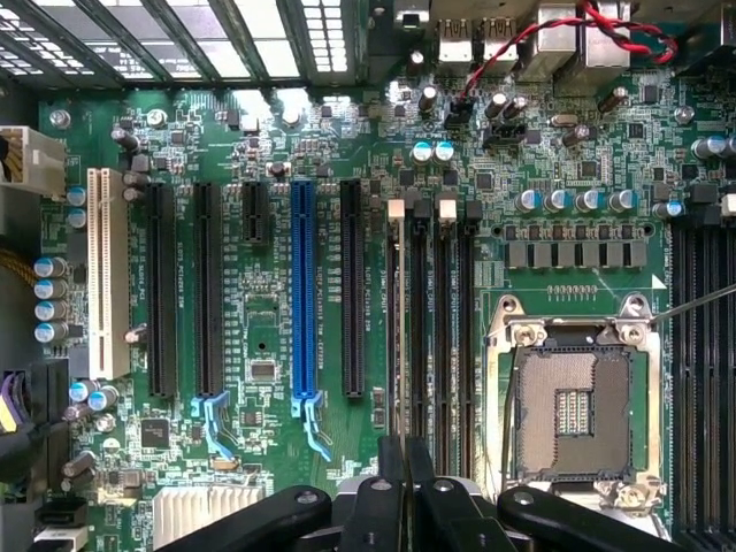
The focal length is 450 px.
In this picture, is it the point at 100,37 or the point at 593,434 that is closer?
the point at 100,37

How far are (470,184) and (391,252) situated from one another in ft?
0.150

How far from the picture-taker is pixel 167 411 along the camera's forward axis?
19.7cm

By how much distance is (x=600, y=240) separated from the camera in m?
0.193

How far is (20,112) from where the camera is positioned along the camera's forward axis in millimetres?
190

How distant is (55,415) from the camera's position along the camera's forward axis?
18.6 centimetres

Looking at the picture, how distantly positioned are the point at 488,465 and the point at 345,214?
12.5 centimetres

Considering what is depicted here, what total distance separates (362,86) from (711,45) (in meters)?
0.139

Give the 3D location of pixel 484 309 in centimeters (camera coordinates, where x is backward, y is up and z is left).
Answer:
(-19.7, -1.2, -5.1)

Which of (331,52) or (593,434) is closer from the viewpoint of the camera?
(331,52)

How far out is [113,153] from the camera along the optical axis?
0.641 feet

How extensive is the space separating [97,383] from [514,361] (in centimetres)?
18.1

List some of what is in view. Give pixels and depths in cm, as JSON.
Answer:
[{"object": "CPU socket", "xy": [572, 408], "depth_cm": 19.6}]

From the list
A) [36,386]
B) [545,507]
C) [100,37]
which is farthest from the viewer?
[36,386]

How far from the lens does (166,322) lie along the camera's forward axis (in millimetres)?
192

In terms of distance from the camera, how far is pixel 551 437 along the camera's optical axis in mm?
196

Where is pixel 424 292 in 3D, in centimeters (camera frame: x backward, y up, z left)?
(-19.6, -0.5, -2.5)

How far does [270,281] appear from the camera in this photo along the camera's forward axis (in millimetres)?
197
